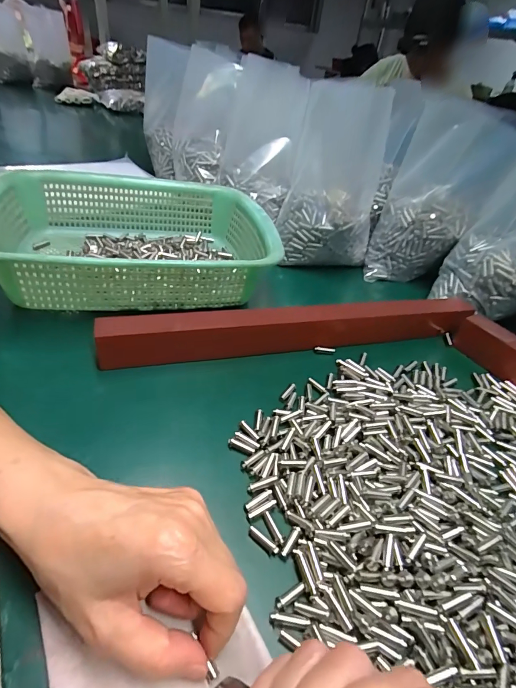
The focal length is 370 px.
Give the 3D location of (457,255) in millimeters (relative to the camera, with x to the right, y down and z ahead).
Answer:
(244, -108, 455)

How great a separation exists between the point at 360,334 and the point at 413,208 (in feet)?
0.694

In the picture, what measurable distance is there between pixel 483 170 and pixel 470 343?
204 mm

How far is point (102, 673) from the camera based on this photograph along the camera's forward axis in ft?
0.564

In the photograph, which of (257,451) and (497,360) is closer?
(257,451)

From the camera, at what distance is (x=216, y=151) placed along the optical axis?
0.625 meters

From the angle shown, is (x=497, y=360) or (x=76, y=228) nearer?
(x=497, y=360)

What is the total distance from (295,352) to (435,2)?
1.184 m

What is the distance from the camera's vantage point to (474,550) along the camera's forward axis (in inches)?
8.95

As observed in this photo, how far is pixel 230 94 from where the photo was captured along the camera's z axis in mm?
586

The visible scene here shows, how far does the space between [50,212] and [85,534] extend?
1.403 ft

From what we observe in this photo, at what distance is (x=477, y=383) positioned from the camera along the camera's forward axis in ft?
1.210

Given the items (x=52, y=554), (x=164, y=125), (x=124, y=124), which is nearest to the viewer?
(x=52, y=554)

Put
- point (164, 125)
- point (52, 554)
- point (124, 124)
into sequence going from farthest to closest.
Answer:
point (124, 124) > point (164, 125) > point (52, 554)

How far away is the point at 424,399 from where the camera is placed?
0.337 meters

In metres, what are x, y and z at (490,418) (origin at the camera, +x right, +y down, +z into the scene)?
(0.206, 0.066, 0.328)

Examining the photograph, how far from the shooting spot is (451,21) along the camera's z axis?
1.005m

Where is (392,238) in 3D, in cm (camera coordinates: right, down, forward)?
(18.3, -14.3, 50.3)

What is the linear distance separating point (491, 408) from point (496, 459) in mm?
61

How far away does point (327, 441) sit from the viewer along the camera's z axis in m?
0.290

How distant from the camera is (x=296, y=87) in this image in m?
0.518

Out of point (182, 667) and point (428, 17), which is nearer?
point (182, 667)

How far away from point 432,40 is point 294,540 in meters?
1.311
